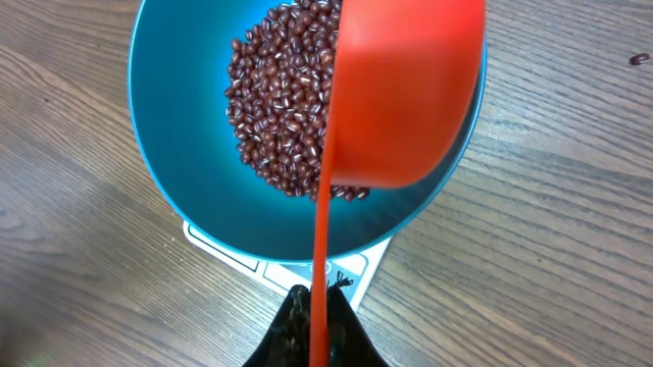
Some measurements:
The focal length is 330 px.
distance camera to point (603, 144): 19.6 centimeters
point (364, 272) range from camera: 22.3 centimeters
depth of point (57, 145): 32.4 centimeters
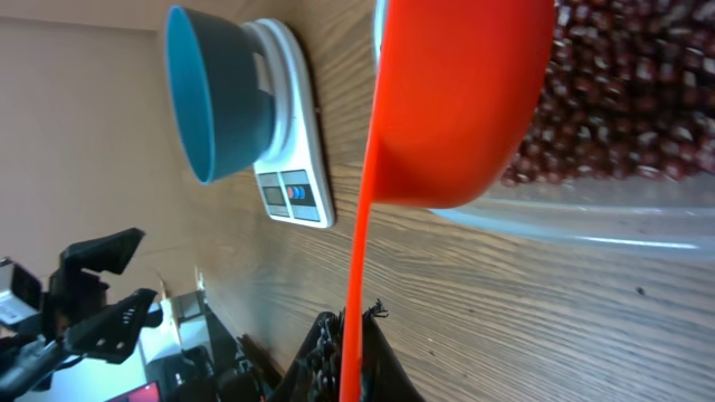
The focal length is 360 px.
distance camera to point (116, 286): 100.5 centimeters
point (626, 279) range from camera: 16.3 centimeters
depth of point (180, 219): 109.1 centimeters
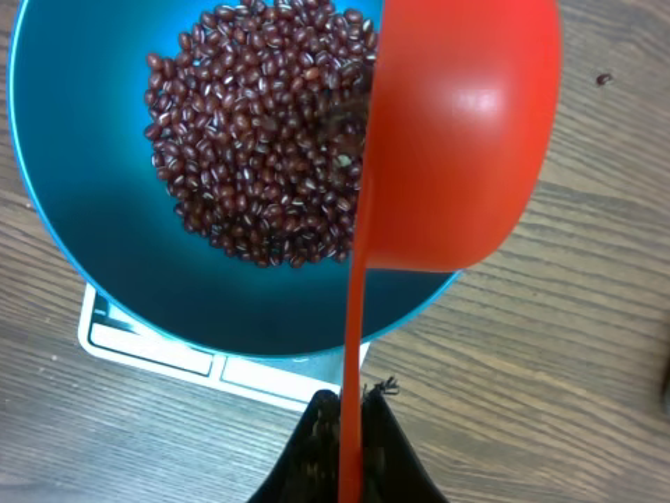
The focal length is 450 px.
distance camera to point (501, 482): 28.9 centimeters
point (408, 425) range from camera: 28.1 centimeters
depth of point (619, 168): 25.7 centimeters
